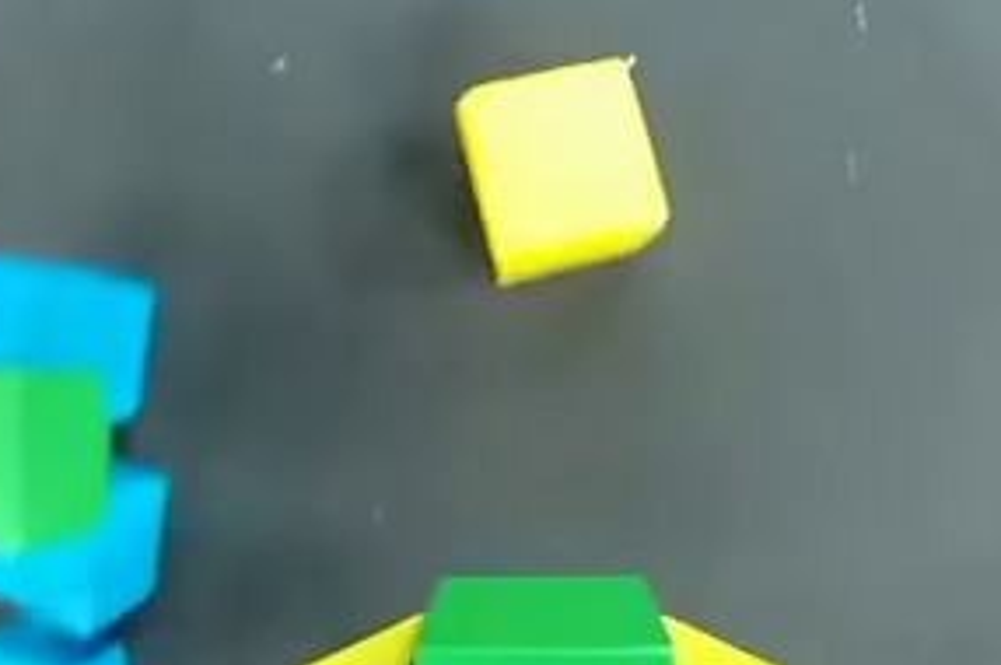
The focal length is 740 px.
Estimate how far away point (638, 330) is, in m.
0.152
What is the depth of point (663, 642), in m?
0.083
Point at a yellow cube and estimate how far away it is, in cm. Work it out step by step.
Pixel: (558, 148)
Opposite edges: (474, 190), (650, 146)
Size in pixels = sqrt((650 - 474)^2 + (190 - 146)^2) = 181 px
Physical size ≈ 3.1 cm
Distance = focal length * physical size / size in pixels = 740 * 3.1 / 181 = 12.7 cm
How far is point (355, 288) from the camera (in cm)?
15.0
